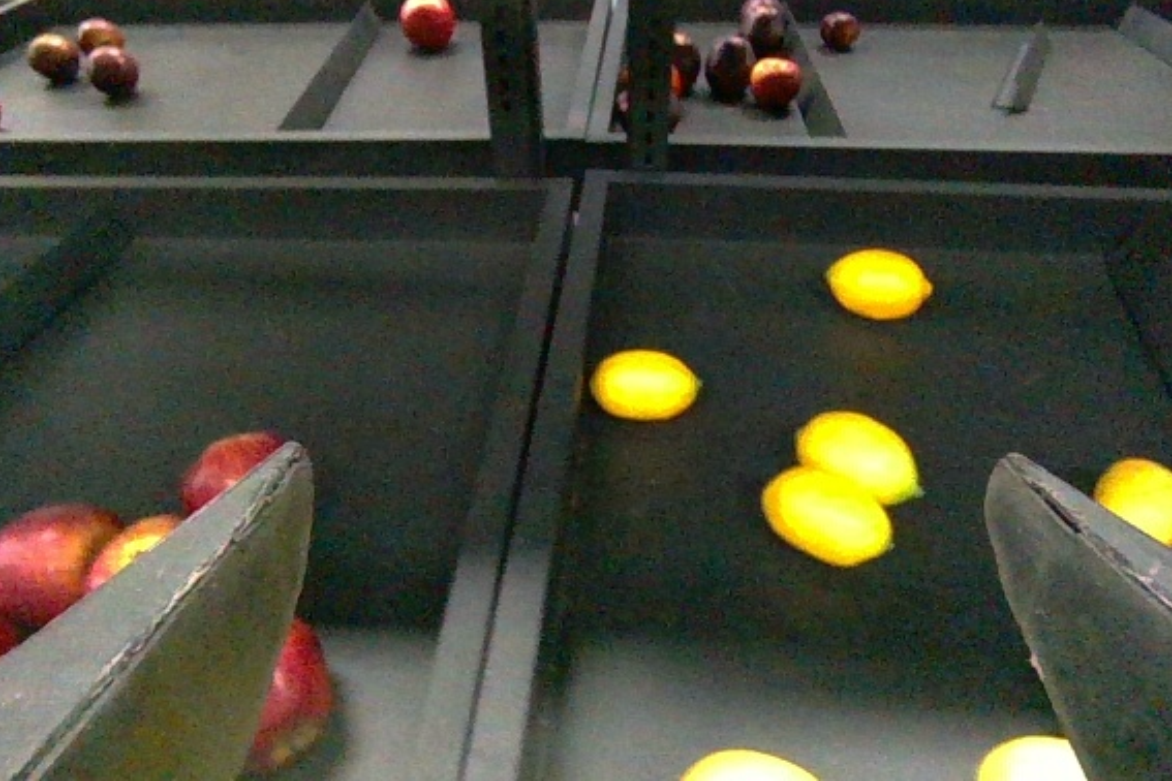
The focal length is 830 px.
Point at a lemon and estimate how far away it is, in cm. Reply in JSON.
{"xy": [877, 284], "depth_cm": 78.3}
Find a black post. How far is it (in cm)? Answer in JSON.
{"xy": [505, 69], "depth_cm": 82.8}
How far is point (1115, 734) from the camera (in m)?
0.08
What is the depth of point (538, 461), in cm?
54.4
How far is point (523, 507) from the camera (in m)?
0.51
